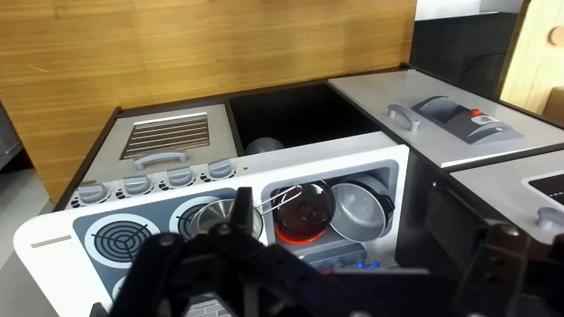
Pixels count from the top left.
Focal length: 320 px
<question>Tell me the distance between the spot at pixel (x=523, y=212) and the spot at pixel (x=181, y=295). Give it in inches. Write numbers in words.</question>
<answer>eighteen inches</answer>
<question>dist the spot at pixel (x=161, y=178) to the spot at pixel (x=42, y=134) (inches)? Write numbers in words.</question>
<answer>twenty-three inches</answer>
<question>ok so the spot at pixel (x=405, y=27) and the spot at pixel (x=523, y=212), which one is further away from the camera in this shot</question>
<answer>the spot at pixel (x=405, y=27)</answer>
